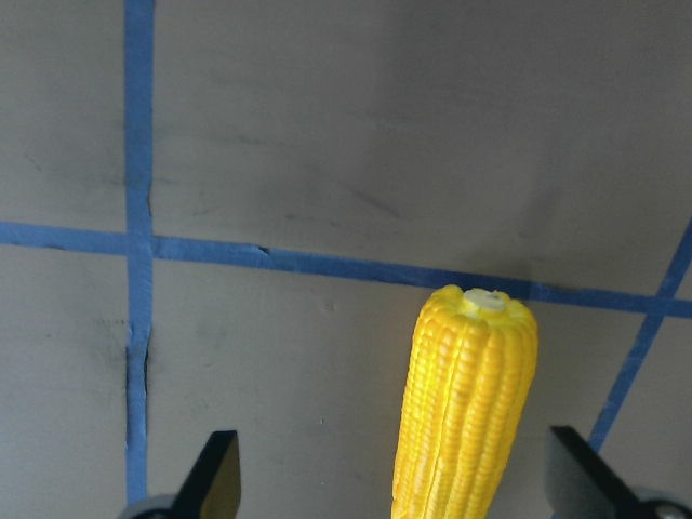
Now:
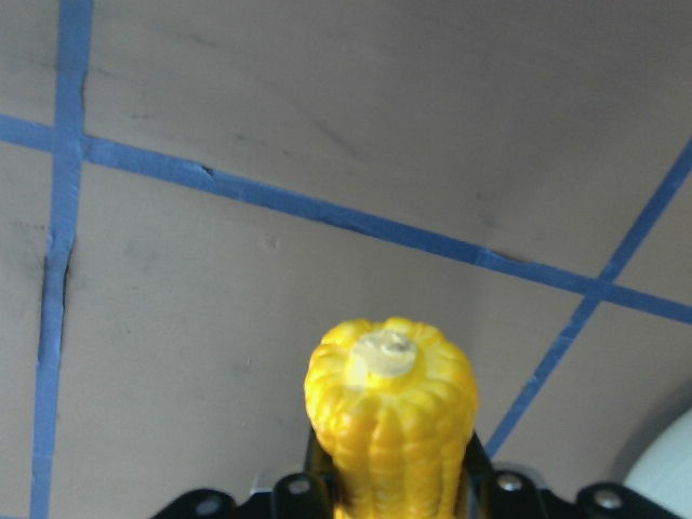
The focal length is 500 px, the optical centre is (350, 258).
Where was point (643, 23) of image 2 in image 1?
[656, 51]
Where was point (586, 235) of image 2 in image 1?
[636, 256]
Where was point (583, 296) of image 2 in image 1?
[645, 315]
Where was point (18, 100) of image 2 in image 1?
[94, 214]
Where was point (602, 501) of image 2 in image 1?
on the gripper
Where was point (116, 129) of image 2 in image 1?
[179, 226]
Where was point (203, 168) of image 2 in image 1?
[260, 248]
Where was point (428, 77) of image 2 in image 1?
[456, 135]
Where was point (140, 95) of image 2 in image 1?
[197, 194]
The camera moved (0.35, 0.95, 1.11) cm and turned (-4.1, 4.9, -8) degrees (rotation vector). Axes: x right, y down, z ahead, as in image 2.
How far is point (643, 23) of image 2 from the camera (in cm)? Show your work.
In image 1: (656, 51)
Lens distortion: small
With the camera's turn undone = (656, 51) rotated by (4.1, -4.9, 8) degrees = (635, 61)
Disparity in y = 61 - 23 = 38 px
Pixels from centre = 61 - 258 = -197 px
Depth = (focal length * move down - pixels from centre * move ahead) / disparity = (500 * 0.95 - (-197) * 1.11) / 38 = (475 - (-218.67)) / 38 = 693.67 / 38 = 18.3 cm
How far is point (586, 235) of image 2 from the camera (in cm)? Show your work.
In image 1: (636, 256)
Lens distortion: small
With the camera's turn undone = (636, 256) rotated by (4.1, -4.9, 8) degrees = (582, 256)
Disparity in y = 256 - 235 = 21 px
Pixels from centre = 256 - 258 = -2 px
Depth = (focal length * move down - pixels from centre * move ahead) / disparity = (500 * 0.95 - (-2) * 1.11) / 21 = (475 - (-2.22)) / 21 = 477.22 / 21 = 22.7 cm
